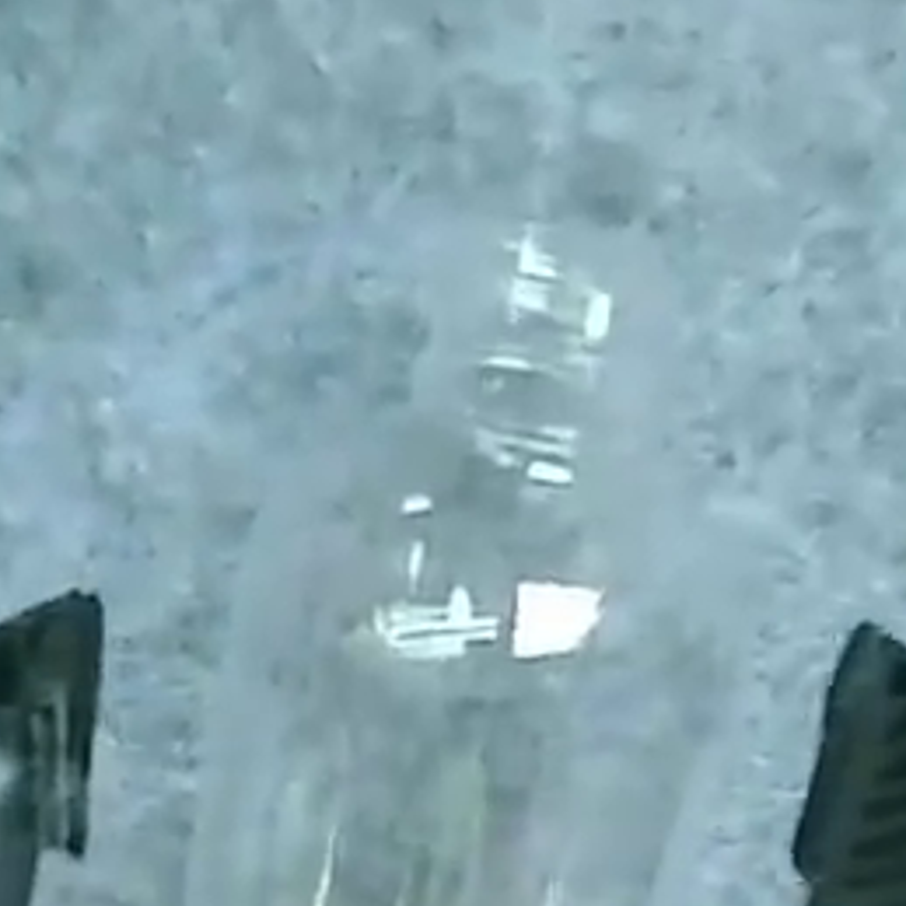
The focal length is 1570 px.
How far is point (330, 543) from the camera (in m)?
0.148
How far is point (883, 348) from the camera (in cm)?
14.2
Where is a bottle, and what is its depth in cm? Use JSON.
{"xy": [470, 701], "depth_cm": 15.1}
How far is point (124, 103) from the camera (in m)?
0.134
